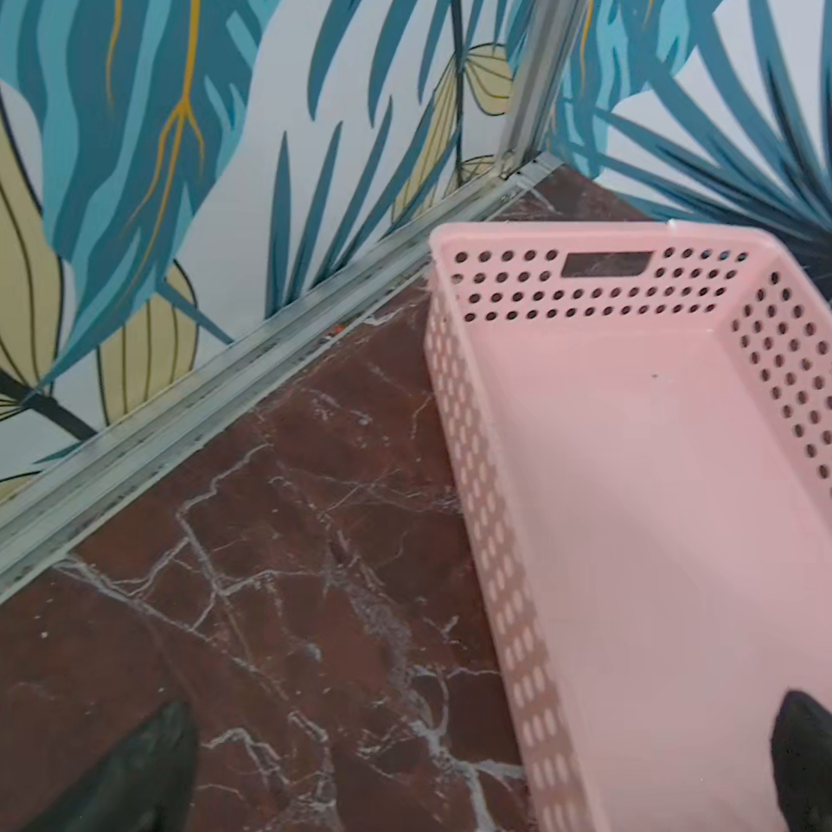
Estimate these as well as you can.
Would a 70 cm advance of the TCP along its approach vector fall short of the pink basket at pixel <815, 375>?
1) No
2) Yes
1
Is the target, the pink basket at pixel <815, 375>, left or right of where the fingers are?
1) right
2) left
1
